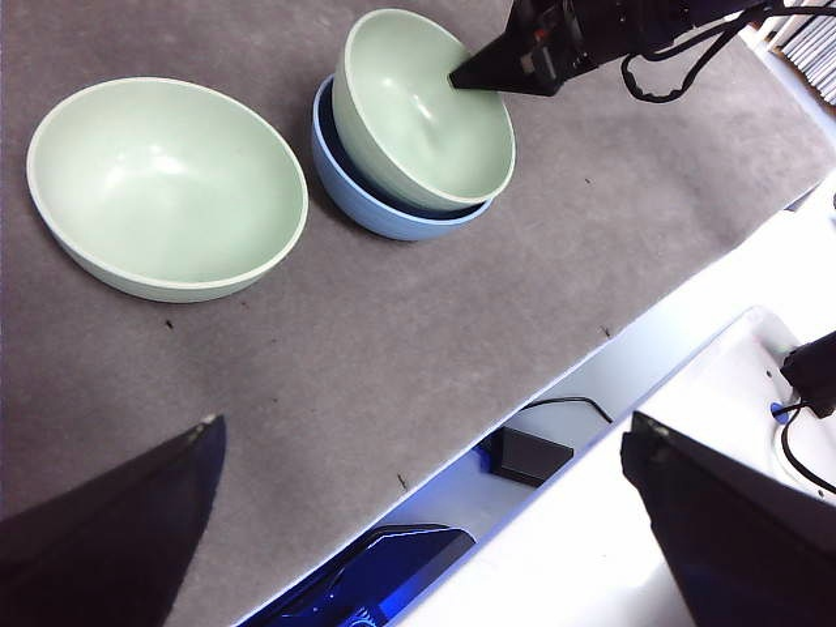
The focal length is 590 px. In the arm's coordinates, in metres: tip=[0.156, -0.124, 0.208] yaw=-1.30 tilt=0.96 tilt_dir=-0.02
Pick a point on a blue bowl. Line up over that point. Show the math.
Blue bowl: pixel (396, 221)
Going straight down, the gripper lands at: (270, 567)
Error right in the picture ≈ 0.044 m
Error up in the picture ≈ 0.200 m
Picture right, in the arm's axes = (cos(yaw), sin(yaw)) = (cos(-1.30), sin(-1.30)) = (0.267, -0.964)
Picture up, in the arm's axes = (-sin(yaw), cos(yaw)) = (0.964, 0.267)
Move = error right × picture right + error up × picture up = 0.044 × (0.267, -0.964) + 0.200 × (0.964, 0.267) = (0.205, 0.011) m
Goal = tip + move = (0.156, -0.124) + (0.205, 0.011) = (0.361, -0.113) m
Length of the move = √(0.205² + 0.011²) = 0.205 m
Lined up already (within 0.02 m)? 0.205 ≥ 0.02, so no
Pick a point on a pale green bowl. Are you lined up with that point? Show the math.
Pale green bowl: pixel (166, 188)
Going straight down, the gripper lands at: (270, 567)
Error right in the picture ≈ -0.093 m
Error up in the picture ≈ 0.207 m
Picture right, in the arm's axes = (cos(yaw), sin(yaw)) = (cos(-1.30), sin(-1.30)) = (0.267, -0.964)
Picture up, in the arm's axes = (-sin(yaw), cos(yaw)) = (0.964, 0.267)
Move = error right × picture right + error up × picture up = -0.093 × (0.267, -0.964) + 0.207 × (0.964, 0.267) = (0.175, 0.145) m
Goal = tip + move = (0.156, -0.124) + (0.175, 0.145) = (0.331, 0.021) m
Length of the move = √(0.175² + 0.145²) = 0.227 m
Lined up (within 0.02 m)? 0.227 ≥ 0.02, so no
